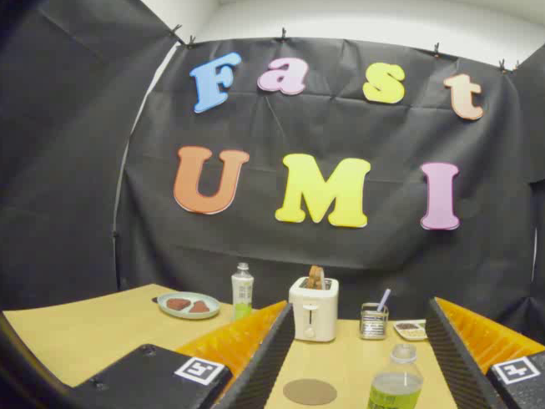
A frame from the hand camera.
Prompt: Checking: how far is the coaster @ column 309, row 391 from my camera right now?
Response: 0.378 m, roughly.

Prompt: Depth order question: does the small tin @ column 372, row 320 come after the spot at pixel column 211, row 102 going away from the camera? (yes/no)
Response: no

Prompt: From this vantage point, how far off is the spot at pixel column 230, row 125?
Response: 1.087 m.

